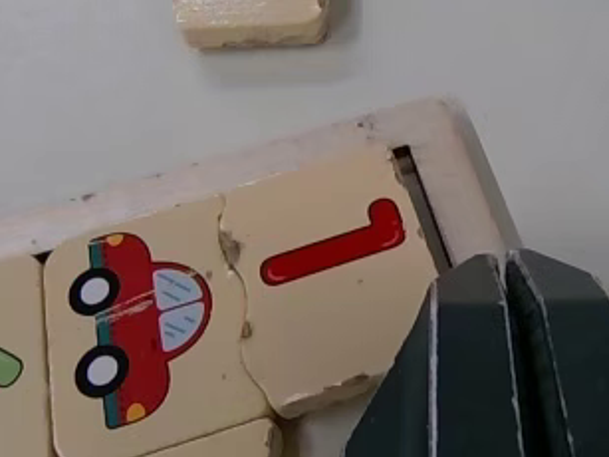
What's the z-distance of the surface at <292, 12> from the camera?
13.5 cm.
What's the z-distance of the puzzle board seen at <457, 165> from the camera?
11.6 cm.
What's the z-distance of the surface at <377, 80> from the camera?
12.9 cm.
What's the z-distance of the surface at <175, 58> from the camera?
14.1 cm.
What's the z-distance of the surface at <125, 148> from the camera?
13.2 cm.
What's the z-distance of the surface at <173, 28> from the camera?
14.5 cm.
